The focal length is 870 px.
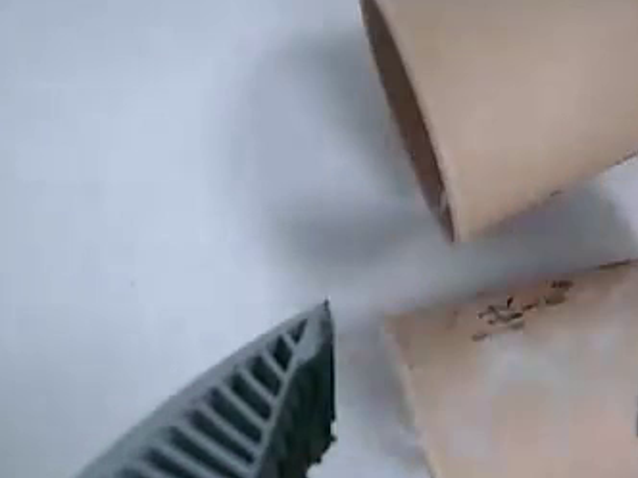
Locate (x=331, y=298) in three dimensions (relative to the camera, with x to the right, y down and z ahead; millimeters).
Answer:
(4, 18, 269)

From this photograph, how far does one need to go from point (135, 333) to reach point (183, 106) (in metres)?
0.07

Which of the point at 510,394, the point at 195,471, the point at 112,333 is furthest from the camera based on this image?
the point at 112,333

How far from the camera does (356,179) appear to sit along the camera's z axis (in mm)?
264

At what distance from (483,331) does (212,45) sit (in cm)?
12.3

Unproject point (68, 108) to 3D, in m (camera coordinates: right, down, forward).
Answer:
(-0.077, -0.041, 0.273)

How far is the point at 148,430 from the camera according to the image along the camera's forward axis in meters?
0.10

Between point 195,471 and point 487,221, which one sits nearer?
point 195,471

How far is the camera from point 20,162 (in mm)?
276

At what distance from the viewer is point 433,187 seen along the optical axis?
0.834 ft

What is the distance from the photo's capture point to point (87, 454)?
282 millimetres

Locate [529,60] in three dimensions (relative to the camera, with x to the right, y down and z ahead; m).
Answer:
(0.047, -0.040, 0.191)

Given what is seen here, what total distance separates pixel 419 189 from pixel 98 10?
0.11 metres

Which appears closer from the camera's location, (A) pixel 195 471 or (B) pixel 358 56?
(A) pixel 195 471

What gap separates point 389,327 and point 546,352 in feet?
0.13

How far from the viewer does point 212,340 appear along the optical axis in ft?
0.90

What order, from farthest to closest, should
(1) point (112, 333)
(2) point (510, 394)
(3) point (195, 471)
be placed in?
(1) point (112, 333), (2) point (510, 394), (3) point (195, 471)

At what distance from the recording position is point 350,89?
0.26 meters

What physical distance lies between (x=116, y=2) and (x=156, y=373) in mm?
115

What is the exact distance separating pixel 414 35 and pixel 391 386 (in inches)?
4.80

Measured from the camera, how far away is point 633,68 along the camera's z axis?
0.654 feet

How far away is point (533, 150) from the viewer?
199 millimetres

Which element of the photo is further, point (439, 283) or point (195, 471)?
point (439, 283)
